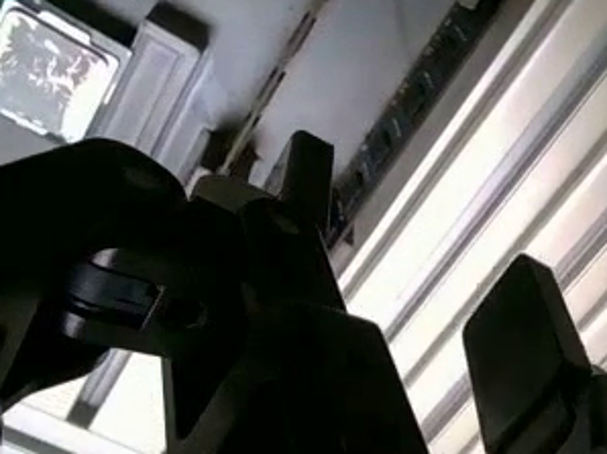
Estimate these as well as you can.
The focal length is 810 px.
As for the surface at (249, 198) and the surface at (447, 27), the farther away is the surface at (447, 27).
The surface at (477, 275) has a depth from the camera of 272 mm.
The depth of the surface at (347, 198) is 249 mm.
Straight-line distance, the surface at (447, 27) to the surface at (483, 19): 21 mm.
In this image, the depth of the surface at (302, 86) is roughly 239 mm.
